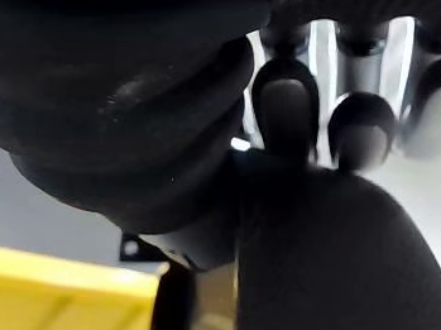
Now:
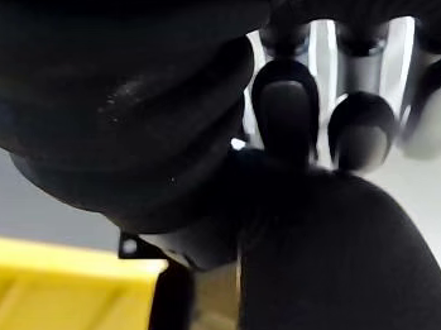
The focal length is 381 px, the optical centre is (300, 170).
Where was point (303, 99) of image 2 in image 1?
on the gripper
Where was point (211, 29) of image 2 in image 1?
on the gripper
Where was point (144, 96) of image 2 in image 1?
on the gripper
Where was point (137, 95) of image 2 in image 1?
on the gripper
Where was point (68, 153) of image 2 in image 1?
on the gripper
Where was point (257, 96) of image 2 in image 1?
on the gripper
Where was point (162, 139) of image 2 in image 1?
on the gripper
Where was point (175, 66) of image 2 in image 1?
on the gripper
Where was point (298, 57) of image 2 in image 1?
on the gripper
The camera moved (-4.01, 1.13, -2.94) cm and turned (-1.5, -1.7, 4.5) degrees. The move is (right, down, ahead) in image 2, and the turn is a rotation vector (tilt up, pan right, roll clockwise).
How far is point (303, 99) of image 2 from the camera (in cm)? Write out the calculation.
In image 1: it moves with the camera, so can't triangulate
Depth ≈ 10.9 cm
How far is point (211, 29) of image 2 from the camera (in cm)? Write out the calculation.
In image 1: it moves with the camera, so can't triangulate
Depth ≈ 5.8 cm
